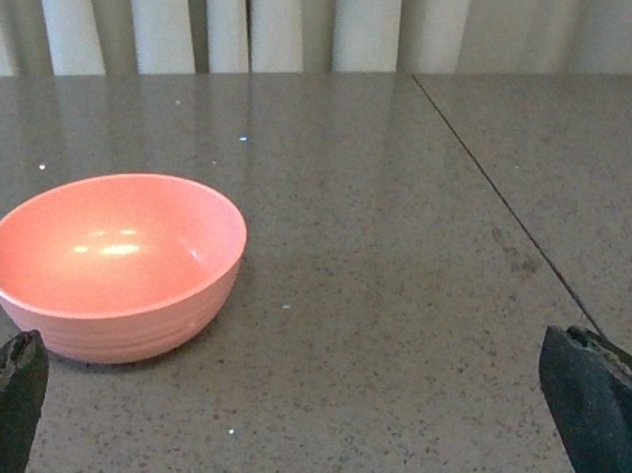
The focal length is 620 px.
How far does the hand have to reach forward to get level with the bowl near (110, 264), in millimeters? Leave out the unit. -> 233
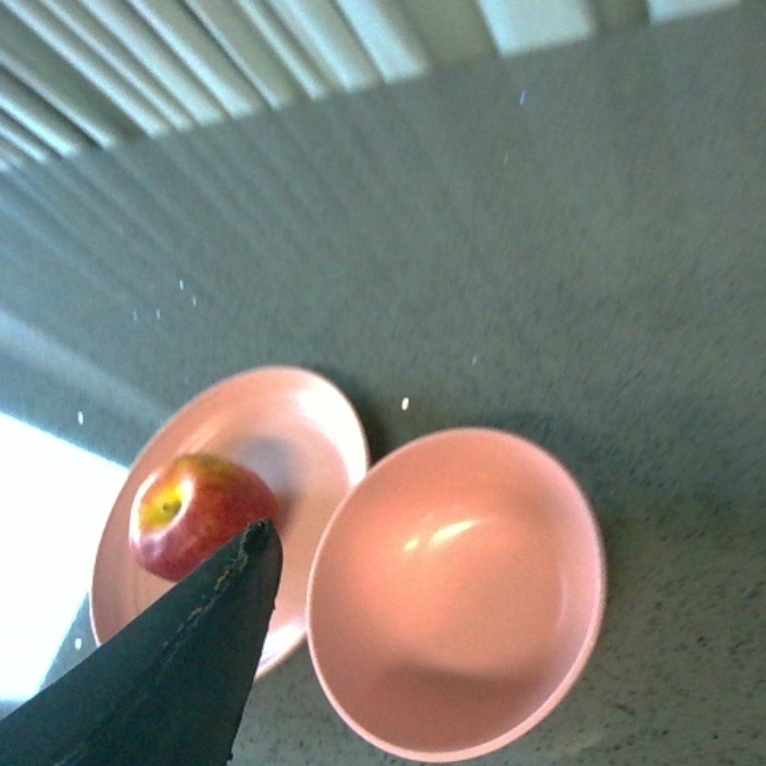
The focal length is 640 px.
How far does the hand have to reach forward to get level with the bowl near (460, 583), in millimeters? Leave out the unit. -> 151
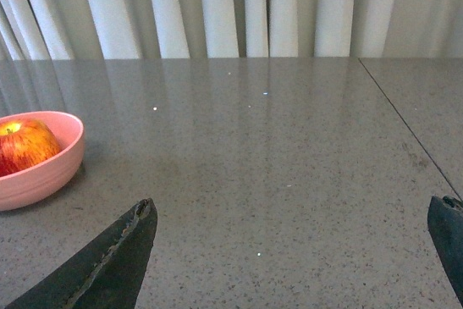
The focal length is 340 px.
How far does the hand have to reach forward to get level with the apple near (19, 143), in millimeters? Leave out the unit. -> 196
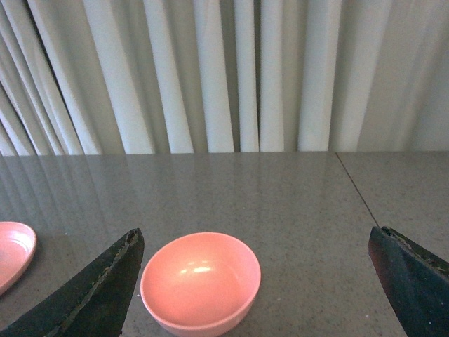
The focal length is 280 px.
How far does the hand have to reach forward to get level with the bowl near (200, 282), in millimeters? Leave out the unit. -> 170
